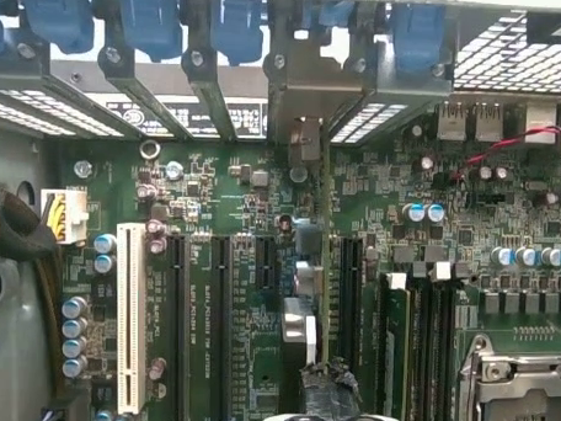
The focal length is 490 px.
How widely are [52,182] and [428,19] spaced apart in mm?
185

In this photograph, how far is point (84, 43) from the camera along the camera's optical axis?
116 mm

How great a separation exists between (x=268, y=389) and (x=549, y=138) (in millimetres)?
173

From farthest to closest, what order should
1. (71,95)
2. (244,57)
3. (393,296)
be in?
1. (393,296)
2. (71,95)
3. (244,57)

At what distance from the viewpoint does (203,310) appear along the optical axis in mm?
231

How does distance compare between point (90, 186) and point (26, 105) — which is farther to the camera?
point (90, 186)

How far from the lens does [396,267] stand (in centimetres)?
23.3

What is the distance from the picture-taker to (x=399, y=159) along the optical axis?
234 millimetres

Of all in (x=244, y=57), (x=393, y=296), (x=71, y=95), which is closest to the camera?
(x=244, y=57)

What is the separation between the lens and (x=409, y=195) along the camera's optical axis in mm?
234

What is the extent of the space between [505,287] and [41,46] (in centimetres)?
21.8

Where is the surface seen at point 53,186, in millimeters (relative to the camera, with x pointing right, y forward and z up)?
(-104, 228, 11)

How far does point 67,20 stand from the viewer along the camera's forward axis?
11.1 cm

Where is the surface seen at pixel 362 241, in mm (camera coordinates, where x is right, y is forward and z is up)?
(39, 226, -15)

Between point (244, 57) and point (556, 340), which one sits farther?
point (556, 340)

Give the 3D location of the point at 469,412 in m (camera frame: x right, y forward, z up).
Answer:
(0.092, 0.225, -0.098)

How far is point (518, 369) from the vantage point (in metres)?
0.231

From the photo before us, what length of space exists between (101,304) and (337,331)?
0.112 m

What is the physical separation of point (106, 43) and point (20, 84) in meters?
0.026

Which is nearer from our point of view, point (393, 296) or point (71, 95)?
point (71, 95)

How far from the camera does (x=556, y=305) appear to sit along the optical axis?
0.230 meters

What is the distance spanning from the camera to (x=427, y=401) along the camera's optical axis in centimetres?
23.0

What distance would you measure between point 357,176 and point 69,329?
5.95 inches
